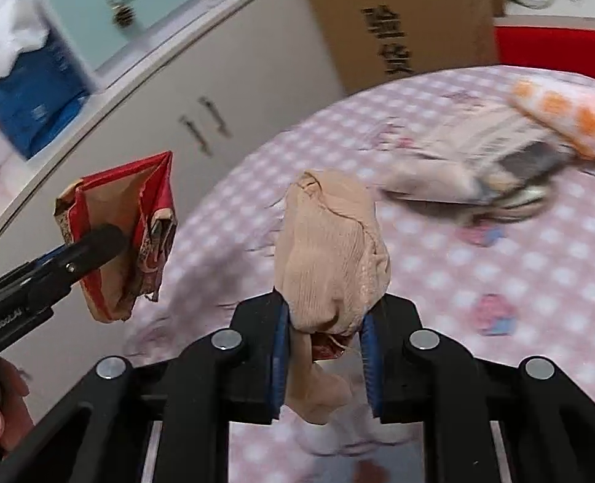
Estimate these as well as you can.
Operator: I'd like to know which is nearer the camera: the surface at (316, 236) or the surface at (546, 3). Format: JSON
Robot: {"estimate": "surface at (316, 236)"}
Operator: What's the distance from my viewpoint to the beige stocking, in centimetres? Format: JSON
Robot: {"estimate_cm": 10.9}
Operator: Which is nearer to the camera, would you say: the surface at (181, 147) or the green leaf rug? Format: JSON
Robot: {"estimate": null}
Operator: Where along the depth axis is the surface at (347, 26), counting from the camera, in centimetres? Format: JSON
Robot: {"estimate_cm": 95.2}
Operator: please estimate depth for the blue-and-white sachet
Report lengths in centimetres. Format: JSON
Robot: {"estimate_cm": null}
